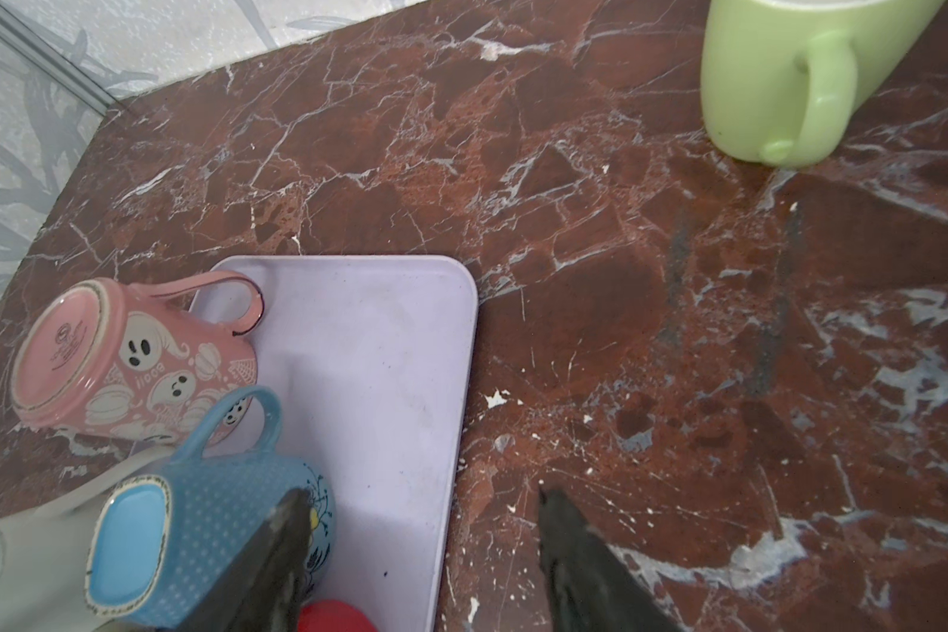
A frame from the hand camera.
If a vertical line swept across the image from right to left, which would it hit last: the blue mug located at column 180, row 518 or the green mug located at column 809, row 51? the blue mug
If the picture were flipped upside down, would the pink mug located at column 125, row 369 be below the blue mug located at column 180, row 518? yes
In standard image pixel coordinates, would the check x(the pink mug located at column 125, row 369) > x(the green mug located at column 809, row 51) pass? no
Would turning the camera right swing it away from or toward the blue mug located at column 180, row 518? away from
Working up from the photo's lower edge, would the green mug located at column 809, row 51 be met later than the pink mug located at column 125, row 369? yes
